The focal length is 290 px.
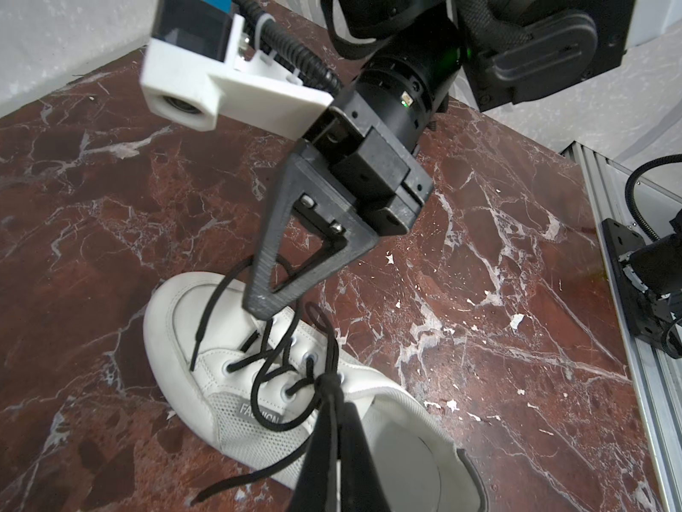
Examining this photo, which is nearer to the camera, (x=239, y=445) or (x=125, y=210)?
(x=239, y=445)

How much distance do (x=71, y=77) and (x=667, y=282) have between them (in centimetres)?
75.5

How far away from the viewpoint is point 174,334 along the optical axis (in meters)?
0.182

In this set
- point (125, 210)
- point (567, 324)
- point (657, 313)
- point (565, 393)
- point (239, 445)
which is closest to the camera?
point (239, 445)

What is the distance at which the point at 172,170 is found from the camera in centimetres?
29.5

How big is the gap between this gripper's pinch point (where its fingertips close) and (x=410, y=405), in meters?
0.102

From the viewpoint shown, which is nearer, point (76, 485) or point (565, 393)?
point (76, 485)

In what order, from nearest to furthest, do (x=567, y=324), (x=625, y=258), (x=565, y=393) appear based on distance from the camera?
1. (x=565, y=393)
2. (x=567, y=324)
3. (x=625, y=258)

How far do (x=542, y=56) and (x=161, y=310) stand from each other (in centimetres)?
25.7

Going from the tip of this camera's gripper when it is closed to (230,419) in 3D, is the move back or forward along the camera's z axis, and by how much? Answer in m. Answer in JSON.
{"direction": "forward", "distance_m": 0.073}

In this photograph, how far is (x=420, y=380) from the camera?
0.260 m

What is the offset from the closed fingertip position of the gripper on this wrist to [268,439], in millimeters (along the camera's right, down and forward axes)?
(-41, 49, 73)

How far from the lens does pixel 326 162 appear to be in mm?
151

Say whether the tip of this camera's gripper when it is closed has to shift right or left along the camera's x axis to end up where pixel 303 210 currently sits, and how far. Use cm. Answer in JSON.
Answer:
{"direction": "left", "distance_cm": 2.0}

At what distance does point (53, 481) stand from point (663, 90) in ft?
2.966

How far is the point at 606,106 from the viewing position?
55.0cm

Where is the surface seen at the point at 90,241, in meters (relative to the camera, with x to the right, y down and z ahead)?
(-0.209, -0.011, 0.238)

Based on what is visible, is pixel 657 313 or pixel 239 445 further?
pixel 657 313

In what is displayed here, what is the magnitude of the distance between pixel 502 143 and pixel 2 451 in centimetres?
67.1

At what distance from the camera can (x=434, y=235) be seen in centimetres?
35.6

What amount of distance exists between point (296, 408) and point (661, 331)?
48.8cm

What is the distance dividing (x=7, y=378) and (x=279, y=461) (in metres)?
0.183

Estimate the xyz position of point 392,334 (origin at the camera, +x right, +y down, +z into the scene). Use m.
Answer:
(0.050, 0.070, 0.275)

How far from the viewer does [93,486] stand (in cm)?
17.2

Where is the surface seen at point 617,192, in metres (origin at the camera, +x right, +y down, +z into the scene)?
(0.526, -0.113, 0.546)

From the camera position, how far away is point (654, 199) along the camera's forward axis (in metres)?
0.569

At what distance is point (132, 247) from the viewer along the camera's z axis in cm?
24.6
